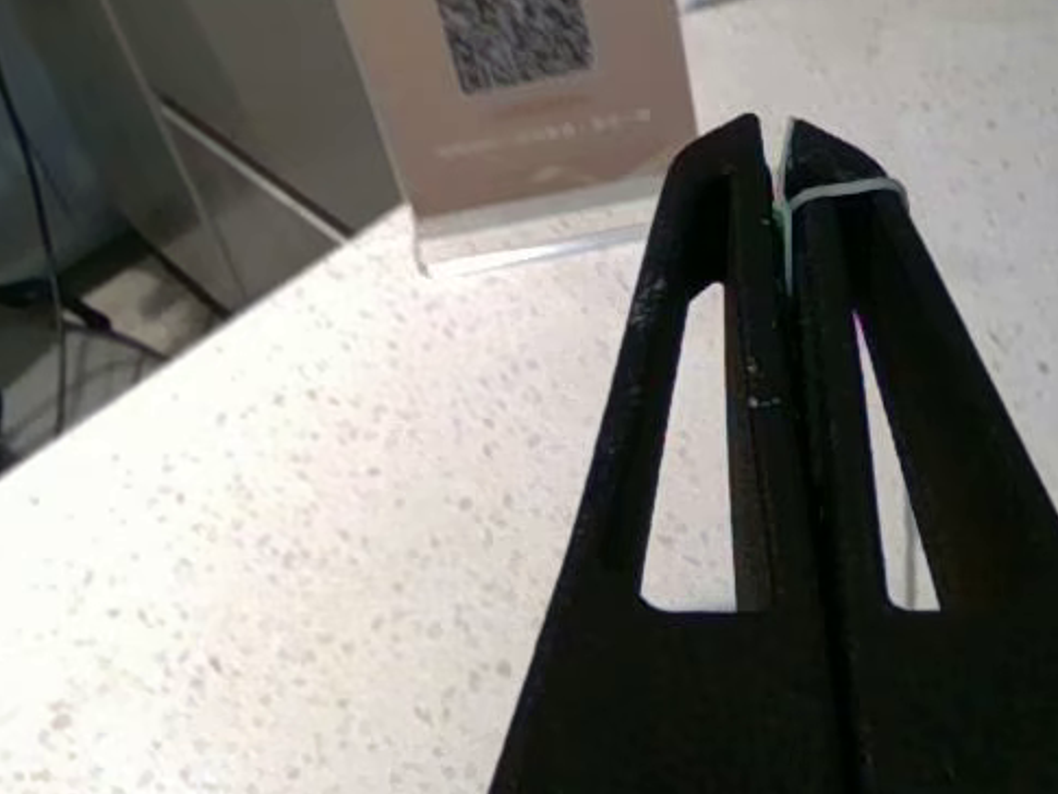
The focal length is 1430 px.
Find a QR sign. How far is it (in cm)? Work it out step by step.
Pixel: (498, 1)
Endpoints: (443, 37), (585, 11)
Span in the image = √((585 - 443)² + (37 - 11)²) = 144 px
Physical span ≈ 4.2 cm
Distance = focal length · physical span / span in the image = 1430 · 4.2 / 144 = 41.7 cm
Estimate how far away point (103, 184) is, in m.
1.649
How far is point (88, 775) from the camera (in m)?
0.336
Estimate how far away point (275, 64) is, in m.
1.018
